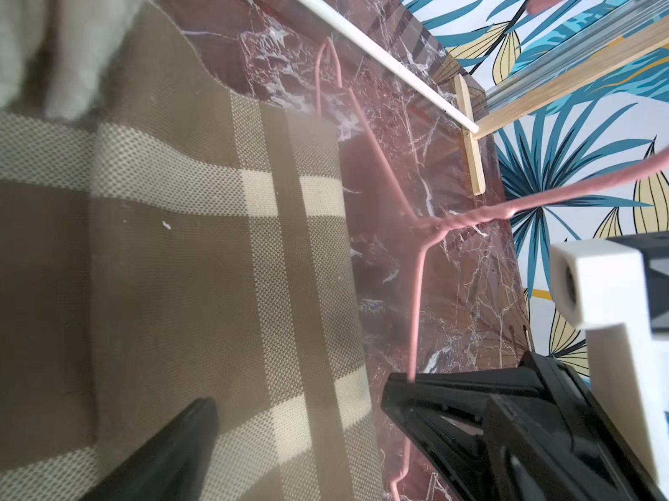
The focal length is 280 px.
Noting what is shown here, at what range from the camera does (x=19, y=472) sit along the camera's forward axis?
4.84 inches

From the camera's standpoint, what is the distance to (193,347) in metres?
0.16

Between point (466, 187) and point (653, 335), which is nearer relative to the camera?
point (653, 335)

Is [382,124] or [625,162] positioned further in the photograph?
[625,162]

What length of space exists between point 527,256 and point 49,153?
2.406ft

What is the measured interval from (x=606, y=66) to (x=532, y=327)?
17.87 inches

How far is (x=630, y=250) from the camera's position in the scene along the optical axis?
0.10 meters

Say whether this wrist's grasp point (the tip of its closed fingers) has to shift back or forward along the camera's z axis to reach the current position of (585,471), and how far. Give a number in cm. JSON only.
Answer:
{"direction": "back", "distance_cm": 3.5}

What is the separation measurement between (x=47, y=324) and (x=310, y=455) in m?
0.16

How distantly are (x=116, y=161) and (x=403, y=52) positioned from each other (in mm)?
420

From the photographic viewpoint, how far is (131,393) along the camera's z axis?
0.14 metres

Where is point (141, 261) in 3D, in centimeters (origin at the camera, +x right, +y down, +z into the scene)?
(-9.9, 0.6, 14.9)

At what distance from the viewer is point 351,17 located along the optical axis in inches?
13.87

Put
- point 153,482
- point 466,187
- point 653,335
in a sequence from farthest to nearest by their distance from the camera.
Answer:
point 466,187, point 653,335, point 153,482

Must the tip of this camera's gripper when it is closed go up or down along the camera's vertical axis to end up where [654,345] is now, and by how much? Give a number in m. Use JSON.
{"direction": "up", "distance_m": 0.018}

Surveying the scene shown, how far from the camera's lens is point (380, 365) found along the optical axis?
27.1 cm

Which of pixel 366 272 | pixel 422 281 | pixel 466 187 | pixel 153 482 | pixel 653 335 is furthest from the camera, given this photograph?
pixel 466 187

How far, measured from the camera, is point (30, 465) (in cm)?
12.5

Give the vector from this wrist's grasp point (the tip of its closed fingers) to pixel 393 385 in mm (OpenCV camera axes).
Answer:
(29, 21, 61)

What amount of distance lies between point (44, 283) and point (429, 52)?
0.57 meters

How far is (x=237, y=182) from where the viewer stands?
198 millimetres

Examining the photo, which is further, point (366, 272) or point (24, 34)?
point (366, 272)

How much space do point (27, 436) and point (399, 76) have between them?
1.423 feet

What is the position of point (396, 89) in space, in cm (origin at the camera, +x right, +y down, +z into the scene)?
(8.7, -20.9, 38.6)

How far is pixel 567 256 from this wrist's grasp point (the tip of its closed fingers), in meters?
0.10

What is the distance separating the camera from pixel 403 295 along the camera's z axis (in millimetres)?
310

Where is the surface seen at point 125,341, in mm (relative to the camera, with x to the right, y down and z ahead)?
(-101, 42, 142)
